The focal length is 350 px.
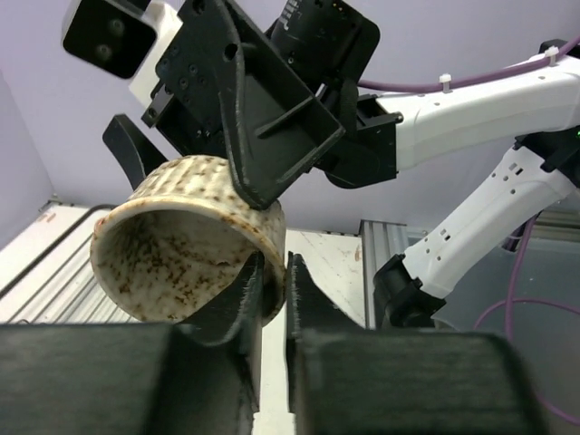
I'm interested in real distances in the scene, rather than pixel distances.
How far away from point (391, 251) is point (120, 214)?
2.131 feet

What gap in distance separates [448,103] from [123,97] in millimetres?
621

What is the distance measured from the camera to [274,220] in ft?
0.438

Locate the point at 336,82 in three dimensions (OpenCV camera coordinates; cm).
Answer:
(3.1, -10.3, 26.4)

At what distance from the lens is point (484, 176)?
69.0 cm

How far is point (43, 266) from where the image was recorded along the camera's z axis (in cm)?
64.4

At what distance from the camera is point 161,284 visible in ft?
0.507

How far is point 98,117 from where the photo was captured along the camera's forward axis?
71.3cm

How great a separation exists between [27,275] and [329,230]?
1.940ft

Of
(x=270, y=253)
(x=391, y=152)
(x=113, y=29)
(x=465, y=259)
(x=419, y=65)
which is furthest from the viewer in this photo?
(x=419, y=65)

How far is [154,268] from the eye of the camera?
0.153 metres

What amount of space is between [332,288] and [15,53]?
28.81 inches

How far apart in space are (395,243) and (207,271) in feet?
2.020

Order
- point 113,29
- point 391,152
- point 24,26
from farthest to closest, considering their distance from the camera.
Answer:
point 24,26 > point 391,152 > point 113,29

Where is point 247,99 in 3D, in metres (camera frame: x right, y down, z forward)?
(-0.022, -0.055, 0.161)

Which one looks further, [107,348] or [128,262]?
[128,262]

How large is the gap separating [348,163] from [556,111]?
0.642 feet

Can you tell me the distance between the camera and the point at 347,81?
265 mm

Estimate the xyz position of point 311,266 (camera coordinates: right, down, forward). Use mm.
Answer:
(30, 89, 674)

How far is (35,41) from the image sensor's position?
63.7 cm

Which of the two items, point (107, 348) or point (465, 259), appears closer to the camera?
point (107, 348)

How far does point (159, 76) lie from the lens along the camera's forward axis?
19.9cm
